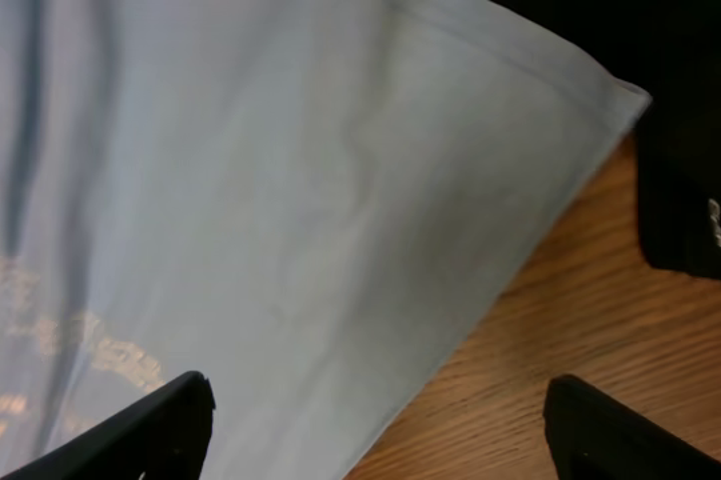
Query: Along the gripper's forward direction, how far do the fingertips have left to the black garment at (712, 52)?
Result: 8 centimetres.
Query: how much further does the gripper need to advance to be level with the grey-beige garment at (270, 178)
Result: 13 centimetres.
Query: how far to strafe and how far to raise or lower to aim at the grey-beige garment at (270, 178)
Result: 5 centimetres left and 1 centimetre up.
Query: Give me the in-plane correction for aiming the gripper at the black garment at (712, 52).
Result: 11 centimetres right and 7 centimetres up.
